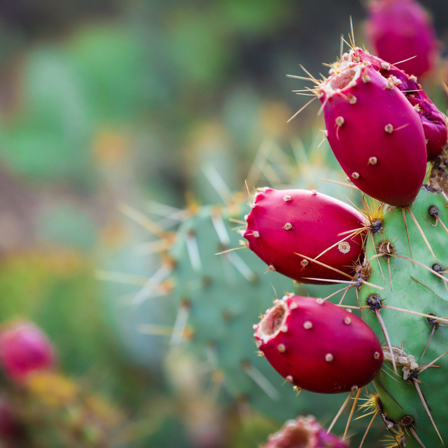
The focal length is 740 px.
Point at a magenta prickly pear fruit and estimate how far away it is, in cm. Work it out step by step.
Pixel: (374, 133)
Edges: (340, 65), (409, 202)
Span in the image = √((409 - 340)² + (202 - 65)²) = 153 px
Actual span ≈ 6.2 cm
Depth = focal length · actual span / span in the image = 740 · 6.2 / 153 = 30.0 cm
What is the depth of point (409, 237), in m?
0.331
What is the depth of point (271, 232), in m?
0.326
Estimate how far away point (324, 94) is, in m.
0.297
